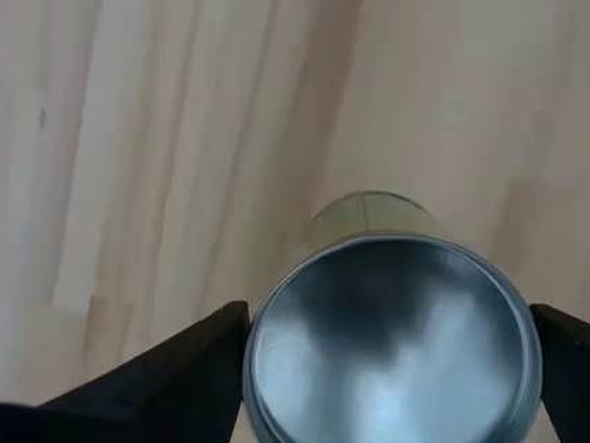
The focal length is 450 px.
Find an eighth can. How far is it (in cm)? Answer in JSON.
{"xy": [389, 361], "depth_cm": 10.3}
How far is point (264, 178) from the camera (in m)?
0.26
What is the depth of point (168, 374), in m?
0.07
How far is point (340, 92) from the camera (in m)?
0.25
